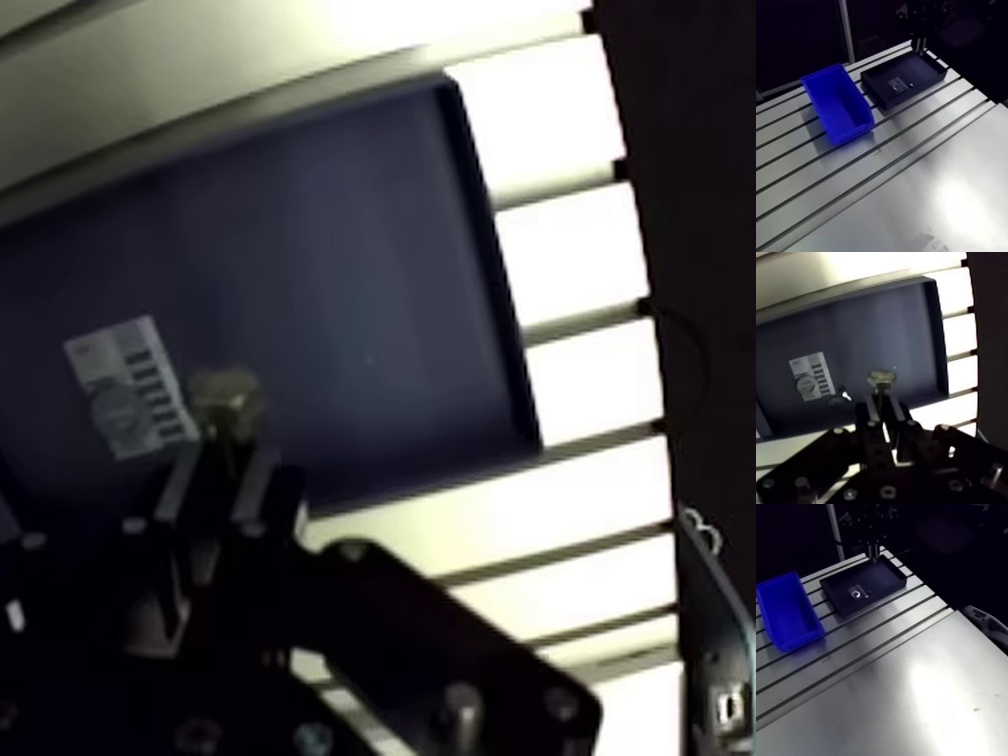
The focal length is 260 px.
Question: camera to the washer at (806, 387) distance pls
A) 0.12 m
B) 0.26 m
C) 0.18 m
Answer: B

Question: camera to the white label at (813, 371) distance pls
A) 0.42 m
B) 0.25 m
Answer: B

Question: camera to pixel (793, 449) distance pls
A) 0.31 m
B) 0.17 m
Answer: A

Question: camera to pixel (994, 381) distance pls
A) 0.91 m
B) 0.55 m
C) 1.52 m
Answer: C

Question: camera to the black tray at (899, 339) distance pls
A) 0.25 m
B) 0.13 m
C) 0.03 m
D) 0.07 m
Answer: A

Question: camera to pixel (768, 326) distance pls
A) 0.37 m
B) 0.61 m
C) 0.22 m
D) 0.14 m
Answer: C

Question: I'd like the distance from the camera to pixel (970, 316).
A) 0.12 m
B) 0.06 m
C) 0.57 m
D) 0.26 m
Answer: D

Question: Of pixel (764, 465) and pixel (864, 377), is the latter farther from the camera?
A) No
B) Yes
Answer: A

